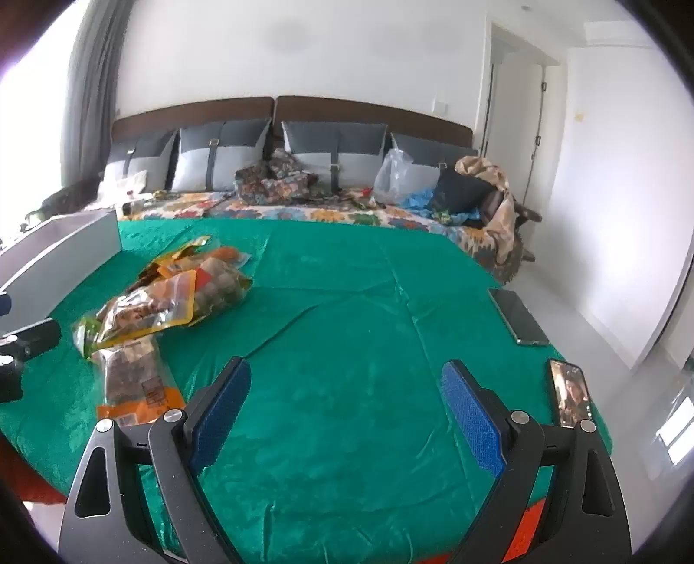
(1) What is the depth value of the spot at (464, 110)?
(a) 1.01 m (b) 1.45 m (c) 0.70 m
Solution: (b) 1.45 m
(2) depth of the spot at (309, 124)
(a) 1.31 m (b) 0.86 m
Solution: (a) 1.31 m
(3) What is the direct line distance between the spot at (130, 176) and the spot at (464, 110)?
(a) 4.25 m (b) 0.62 m (c) 1.17 m (d) 2.23 m
Solution: (d) 2.23 m
(4) Where along the depth axis is the spot at (294, 137), counting from the camera?
(a) 0.67 m (b) 2.56 m (c) 0.34 m (d) 1.31 m
Solution: (d) 1.31 m
(5) Find the distance between the spot at (307, 287) and the camera.
(a) 0.23 m (b) 0.43 m
Solution: (b) 0.43 m
(6) Between the spot at (228, 423) and the spot at (130, 176), which is further from where the shot was taken?
(a) the spot at (130, 176) (b) the spot at (228, 423)
Solution: (a) the spot at (130, 176)
